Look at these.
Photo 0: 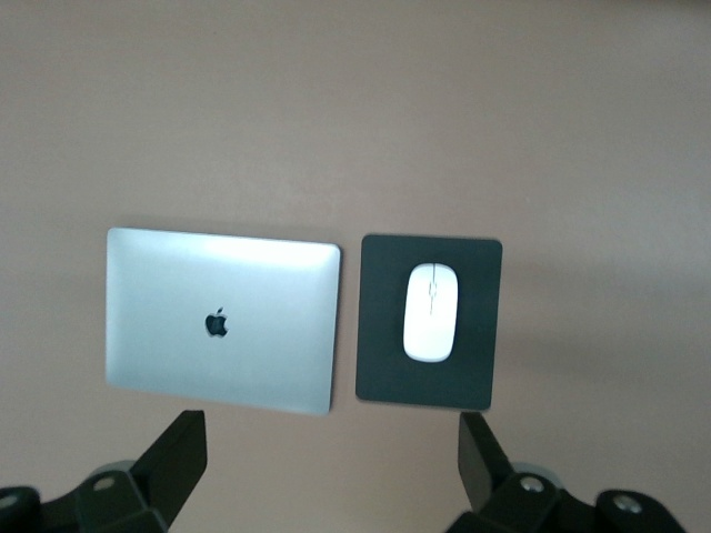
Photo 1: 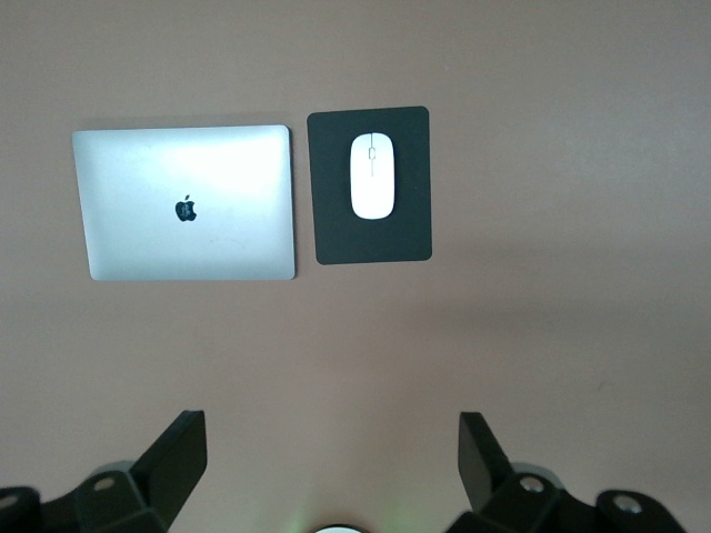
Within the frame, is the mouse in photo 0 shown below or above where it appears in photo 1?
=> below
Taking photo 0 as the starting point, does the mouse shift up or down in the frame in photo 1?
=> up
